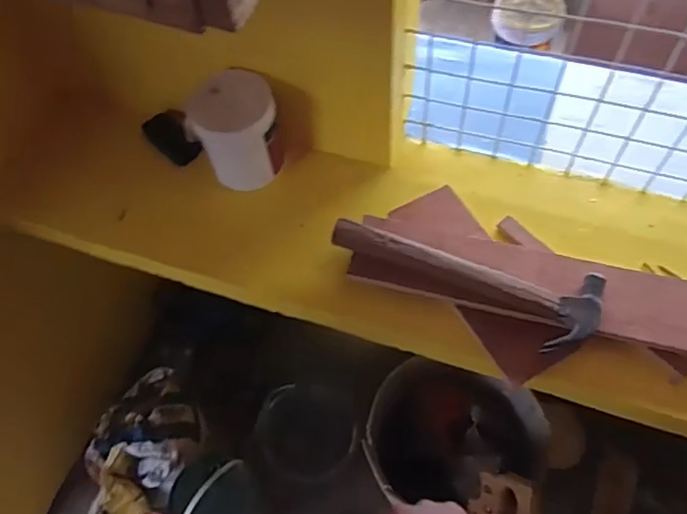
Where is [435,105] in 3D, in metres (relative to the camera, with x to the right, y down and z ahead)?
(0.133, -0.221, 0.818)

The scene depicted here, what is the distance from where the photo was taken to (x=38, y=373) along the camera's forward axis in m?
1.165

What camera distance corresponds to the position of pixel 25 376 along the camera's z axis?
1.128 m

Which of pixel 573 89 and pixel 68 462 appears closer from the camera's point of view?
pixel 573 89

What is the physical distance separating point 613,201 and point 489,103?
237 millimetres

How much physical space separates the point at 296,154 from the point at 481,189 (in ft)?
0.938

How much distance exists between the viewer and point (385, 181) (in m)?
0.862

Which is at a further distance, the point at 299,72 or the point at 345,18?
the point at 299,72

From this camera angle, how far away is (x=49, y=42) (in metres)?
0.995

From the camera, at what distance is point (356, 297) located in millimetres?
807

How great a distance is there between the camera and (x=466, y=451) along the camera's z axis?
101.4 centimetres

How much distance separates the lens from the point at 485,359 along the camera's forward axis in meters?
0.716

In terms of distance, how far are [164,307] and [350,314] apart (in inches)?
33.01

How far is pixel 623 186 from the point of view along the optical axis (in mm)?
829

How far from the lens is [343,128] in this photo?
2.702 ft

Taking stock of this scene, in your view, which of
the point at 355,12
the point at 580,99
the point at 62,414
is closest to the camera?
the point at 355,12

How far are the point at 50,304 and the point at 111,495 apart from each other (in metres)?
0.402

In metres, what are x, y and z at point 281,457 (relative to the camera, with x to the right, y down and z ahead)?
(-0.137, 0.444, 1.243)

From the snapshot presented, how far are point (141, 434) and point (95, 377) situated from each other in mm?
276

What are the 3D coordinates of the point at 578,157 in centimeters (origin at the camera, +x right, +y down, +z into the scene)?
(34.2, -14.5, 81.9)

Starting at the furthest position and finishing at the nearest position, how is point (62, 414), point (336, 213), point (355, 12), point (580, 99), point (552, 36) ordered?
point (552, 36) → point (62, 414) → point (336, 213) → point (580, 99) → point (355, 12)

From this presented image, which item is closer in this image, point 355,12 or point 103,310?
point 355,12

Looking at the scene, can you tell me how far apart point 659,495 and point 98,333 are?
131.8cm
